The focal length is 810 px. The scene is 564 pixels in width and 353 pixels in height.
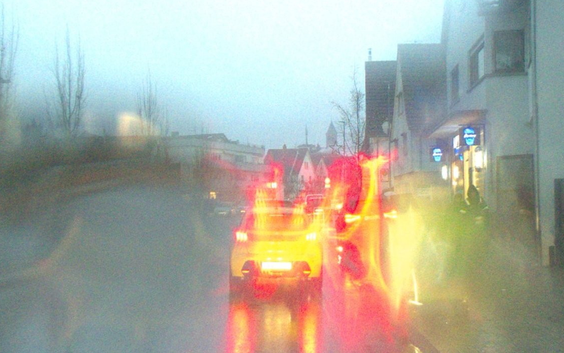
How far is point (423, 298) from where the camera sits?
10.6m

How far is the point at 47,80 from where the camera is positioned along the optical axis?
24825 millimetres

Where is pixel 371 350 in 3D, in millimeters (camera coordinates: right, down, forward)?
(964, 1767, 8597)

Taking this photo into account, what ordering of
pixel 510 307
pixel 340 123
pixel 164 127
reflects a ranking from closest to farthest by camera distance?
1. pixel 510 307
2. pixel 340 123
3. pixel 164 127

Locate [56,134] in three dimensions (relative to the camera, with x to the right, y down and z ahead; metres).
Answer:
(-6.77, -1.20, 24.60)

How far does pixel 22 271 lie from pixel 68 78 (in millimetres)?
9499

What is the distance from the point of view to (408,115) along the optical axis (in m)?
43.7

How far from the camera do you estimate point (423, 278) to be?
34.9ft

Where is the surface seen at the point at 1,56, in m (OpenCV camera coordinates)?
(-6.43, -2.63, 18.89)

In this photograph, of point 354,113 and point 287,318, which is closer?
point 287,318

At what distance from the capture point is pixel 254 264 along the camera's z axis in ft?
46.1

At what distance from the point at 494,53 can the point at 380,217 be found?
5.90 m

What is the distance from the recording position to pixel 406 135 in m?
45.9

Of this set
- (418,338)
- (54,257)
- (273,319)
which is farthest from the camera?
(54,257)

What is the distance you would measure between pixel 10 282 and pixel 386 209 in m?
13.5

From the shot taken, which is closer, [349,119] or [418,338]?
[418,338]

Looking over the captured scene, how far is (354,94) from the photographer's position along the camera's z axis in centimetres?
3112

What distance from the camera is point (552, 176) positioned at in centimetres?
1784

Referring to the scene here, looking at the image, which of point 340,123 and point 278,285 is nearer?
point 278,285

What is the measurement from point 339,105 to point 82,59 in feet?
33.8

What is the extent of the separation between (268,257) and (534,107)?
1087 cm

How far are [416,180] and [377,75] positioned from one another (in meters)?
17.8

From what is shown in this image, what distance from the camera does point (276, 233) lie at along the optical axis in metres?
14.1
